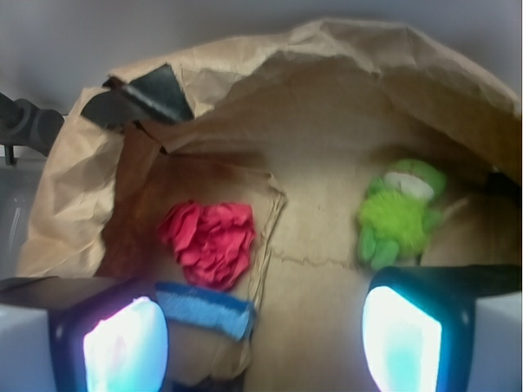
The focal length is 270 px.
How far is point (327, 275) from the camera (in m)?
0.183
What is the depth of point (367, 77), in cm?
12.8
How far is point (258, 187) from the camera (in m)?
0.197
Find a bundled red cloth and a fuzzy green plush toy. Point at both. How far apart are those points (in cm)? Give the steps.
Bundled red cloth: at (211, 241), depth: about 16.7 cm
Fuzzy green plush toy: at (395, 216), depth: about 15.9 cm
Gap across the image: about 11.3 cm
Depth gap = 16.7 - 15.9 = 0.8 cm
Total distance = sqrt(gap across the image^2 + depth gap^2) = sqrt(11.3^2 + 0.8^2) = 11.3 cm
